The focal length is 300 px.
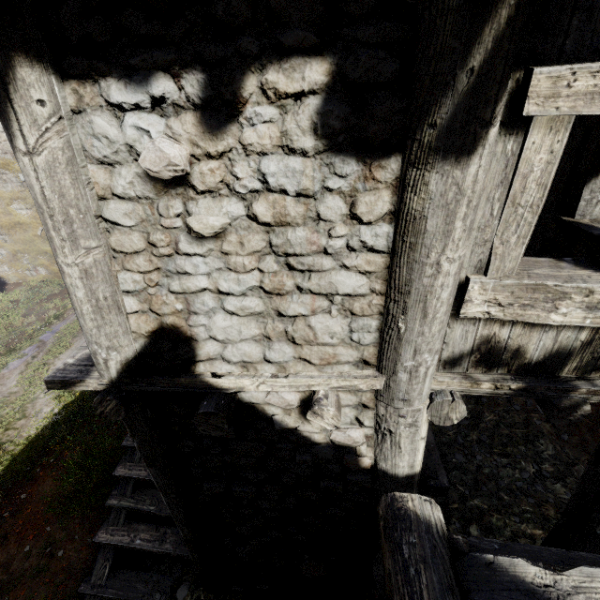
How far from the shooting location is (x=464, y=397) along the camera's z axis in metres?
7.20

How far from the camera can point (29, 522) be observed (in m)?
6.75

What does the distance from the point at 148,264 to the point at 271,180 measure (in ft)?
3.88

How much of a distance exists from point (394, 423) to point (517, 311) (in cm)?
133

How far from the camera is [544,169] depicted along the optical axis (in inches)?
71.2

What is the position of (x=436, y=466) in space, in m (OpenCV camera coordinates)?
(2.66, 3.25, 5.86)

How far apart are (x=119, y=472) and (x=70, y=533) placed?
208 cm

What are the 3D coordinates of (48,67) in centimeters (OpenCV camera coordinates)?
(-148, -137, 176)

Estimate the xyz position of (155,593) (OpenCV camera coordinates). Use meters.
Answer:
(-2.55, 5.18, 5.29)

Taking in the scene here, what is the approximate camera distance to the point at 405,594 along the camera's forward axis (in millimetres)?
1559

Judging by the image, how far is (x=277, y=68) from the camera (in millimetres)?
1676

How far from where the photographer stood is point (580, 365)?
246 cm

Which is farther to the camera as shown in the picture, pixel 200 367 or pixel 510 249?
pixel 200 367

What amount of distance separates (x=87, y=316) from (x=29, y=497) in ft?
26.7

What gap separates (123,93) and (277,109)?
0.96 meters

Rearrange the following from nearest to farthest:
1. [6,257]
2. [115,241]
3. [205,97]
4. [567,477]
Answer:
[205,97]
[115,241]
[567,477]
[6,257]

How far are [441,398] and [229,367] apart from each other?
1.84m

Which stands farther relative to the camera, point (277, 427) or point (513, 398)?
point (513, 398)

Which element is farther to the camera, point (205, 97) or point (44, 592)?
point (44, 592)

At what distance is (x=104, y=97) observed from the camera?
72.8 inches

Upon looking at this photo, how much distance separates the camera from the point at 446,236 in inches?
71.9

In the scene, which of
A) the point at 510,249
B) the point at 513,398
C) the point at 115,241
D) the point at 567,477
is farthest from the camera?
the point at 513,398

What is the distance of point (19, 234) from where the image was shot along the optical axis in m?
15.6
